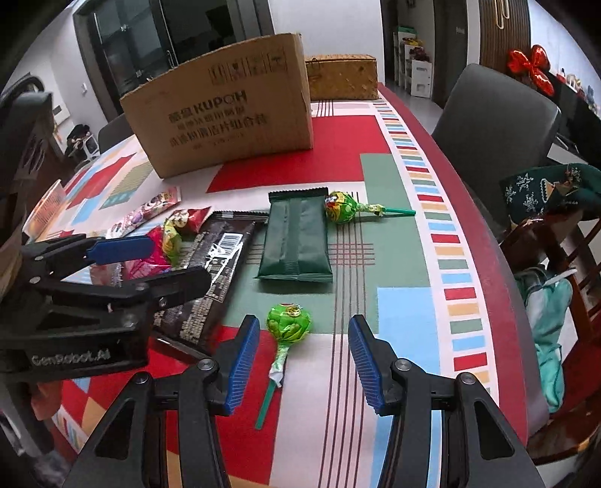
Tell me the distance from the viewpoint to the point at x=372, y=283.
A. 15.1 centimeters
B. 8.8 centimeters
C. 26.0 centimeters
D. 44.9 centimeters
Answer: A
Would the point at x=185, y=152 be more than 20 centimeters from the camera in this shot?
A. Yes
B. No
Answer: A
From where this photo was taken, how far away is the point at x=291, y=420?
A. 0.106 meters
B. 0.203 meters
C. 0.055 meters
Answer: A
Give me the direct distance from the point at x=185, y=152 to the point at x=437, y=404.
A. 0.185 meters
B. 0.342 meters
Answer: B
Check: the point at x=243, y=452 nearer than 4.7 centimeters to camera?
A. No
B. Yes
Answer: A
